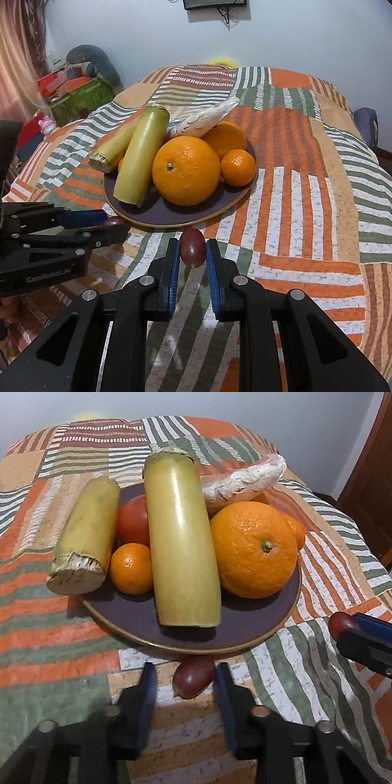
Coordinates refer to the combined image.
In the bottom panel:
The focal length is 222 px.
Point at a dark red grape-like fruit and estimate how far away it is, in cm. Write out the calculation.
Location: (192, 675)
Edges: (175, 694), (210, 657)
Size in pixels = sqrt((210 - 175)**2 + (694 - 657)**2) = 51 px
Physical size ~ 3.0 cm
Depth = focal length * physical size / size in pixels = 222 * 3.0 / 51 = 13.1 cm
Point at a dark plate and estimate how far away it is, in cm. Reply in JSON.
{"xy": [147, 626], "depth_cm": 13.7}
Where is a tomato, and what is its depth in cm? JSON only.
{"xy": [134, 520], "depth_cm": 14.4}
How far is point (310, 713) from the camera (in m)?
0.123
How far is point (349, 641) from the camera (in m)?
0.108
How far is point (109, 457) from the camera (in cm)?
30.2
